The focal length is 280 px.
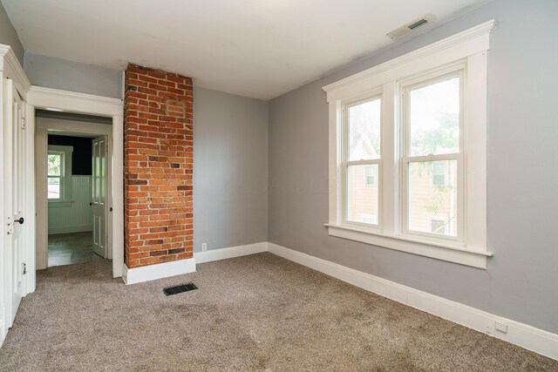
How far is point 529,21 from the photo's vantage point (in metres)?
2.11

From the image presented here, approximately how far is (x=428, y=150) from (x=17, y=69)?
3.94 m

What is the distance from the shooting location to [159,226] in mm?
3678

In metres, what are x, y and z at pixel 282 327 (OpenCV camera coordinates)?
(0.03, 1.23, 2.44)

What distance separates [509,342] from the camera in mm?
2178

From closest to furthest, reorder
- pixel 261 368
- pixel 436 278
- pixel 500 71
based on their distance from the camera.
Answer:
pixel 261 368
pixel 500 71
pixel 436 278

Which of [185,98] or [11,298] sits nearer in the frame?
[11,298]

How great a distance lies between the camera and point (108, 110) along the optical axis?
11.9 ft

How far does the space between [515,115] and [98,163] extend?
5.69 metres

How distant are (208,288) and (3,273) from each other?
5.92 feet

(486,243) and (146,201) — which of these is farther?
(146,201)

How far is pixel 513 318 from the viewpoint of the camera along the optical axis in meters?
2.19

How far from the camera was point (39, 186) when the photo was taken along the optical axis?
13.3ft

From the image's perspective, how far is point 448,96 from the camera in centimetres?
264

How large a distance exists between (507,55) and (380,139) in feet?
4.24

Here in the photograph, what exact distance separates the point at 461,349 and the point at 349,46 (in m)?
2.96

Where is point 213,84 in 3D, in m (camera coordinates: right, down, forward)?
(-0.99, -1.52, 4.23)

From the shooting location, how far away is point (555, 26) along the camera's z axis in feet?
6.54

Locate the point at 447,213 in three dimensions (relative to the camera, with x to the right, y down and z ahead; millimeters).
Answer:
(1589, 255, 2643)

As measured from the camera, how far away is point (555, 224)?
2.00 metres

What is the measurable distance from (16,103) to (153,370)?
270 cm

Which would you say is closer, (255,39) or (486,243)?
(486,243)

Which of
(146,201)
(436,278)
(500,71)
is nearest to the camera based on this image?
(500,71)
